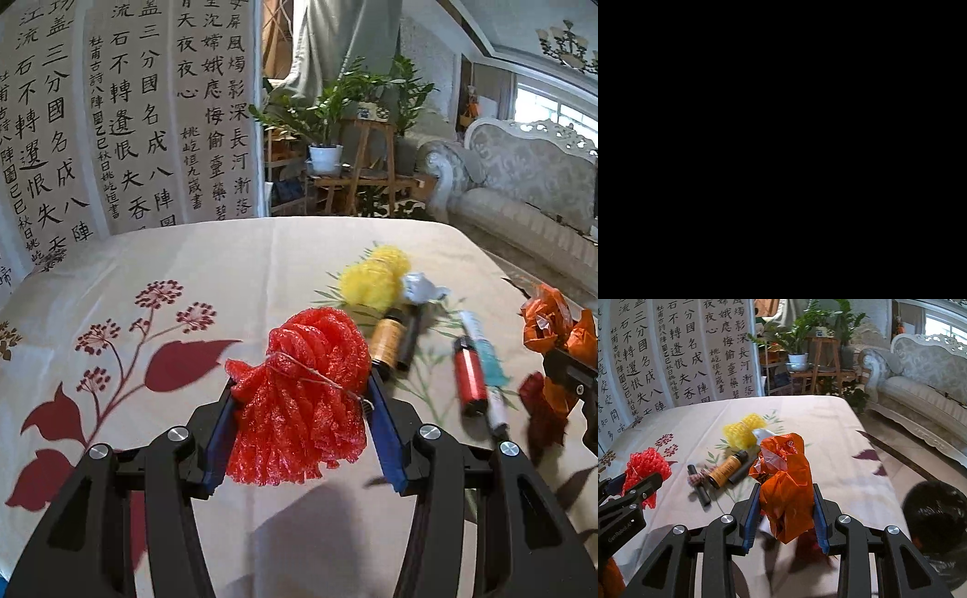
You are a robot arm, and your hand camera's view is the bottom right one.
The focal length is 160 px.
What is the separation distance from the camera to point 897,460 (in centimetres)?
104.9

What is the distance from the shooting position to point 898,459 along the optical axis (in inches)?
41.76

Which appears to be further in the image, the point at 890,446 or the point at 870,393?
the point at 870,393

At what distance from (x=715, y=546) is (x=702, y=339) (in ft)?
3.499

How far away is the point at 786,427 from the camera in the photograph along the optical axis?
327 millimetres

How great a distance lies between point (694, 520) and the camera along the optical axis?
17.9 cm

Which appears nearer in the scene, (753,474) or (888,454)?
(753,474)

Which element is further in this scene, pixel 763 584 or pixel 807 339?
pixel 807 339

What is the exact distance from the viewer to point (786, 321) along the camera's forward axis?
1.054 m

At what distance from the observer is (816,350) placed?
104.1 cm

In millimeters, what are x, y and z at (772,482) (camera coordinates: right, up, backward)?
(-7, -22, -105)

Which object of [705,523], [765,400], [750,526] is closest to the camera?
[750,526]

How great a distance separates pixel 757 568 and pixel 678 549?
117 mm

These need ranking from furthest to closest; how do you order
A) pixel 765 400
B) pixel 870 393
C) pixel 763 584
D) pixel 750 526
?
1. pixel 870 393
2. pixel 765 400
3. pixel 763 584
4. pixel 750 526

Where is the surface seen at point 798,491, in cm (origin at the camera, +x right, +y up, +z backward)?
(1.0, -2.7, -9.9)

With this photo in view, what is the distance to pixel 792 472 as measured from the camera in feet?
0.348

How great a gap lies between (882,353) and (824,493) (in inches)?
64.04

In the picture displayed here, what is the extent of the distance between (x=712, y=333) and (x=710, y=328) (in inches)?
1.59

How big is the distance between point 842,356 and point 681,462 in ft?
4.296

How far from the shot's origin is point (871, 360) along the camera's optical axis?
3.996 feet

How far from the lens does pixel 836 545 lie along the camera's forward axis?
6.2 cm

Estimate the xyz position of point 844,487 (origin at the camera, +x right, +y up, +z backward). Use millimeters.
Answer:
(83, -53, -206)

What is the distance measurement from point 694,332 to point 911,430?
6.068 feet
